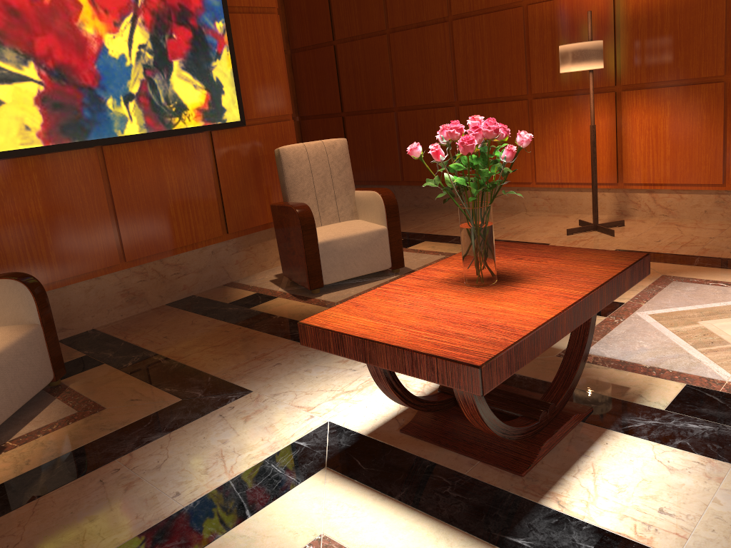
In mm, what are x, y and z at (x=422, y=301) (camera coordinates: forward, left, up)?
(2166, -197, -181)

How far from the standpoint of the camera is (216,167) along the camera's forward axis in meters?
4.59

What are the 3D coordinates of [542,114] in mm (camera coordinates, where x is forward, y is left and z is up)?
(5643, -1576, 1198)

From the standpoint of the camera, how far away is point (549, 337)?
1.87 m

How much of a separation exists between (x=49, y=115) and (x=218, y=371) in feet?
6.00

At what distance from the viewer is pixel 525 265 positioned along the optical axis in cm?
245

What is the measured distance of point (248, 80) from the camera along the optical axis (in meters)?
4.69

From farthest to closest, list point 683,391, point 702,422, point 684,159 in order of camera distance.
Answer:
point 684,159 > point 683,391 > point 702,422

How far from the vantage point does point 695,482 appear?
1.90 metres

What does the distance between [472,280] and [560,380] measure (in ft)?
1.74

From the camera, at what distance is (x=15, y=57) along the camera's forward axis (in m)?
3.50

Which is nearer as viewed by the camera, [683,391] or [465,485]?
[465,485]

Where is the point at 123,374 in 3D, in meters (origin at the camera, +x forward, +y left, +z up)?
(3.23, 1.23, -0.65)

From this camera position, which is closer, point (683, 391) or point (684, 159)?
point (683, 391)

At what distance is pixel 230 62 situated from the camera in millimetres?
4494

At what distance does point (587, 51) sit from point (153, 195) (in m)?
3.14

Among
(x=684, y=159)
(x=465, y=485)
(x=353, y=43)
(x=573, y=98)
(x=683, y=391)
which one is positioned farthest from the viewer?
(x=353, y=43)

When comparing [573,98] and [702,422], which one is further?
[573,98]

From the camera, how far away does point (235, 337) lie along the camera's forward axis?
3.58 meters

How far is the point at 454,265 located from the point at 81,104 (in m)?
2.56

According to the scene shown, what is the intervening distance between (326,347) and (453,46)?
4784 mm

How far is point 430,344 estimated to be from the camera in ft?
5.87

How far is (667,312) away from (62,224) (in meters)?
3.45
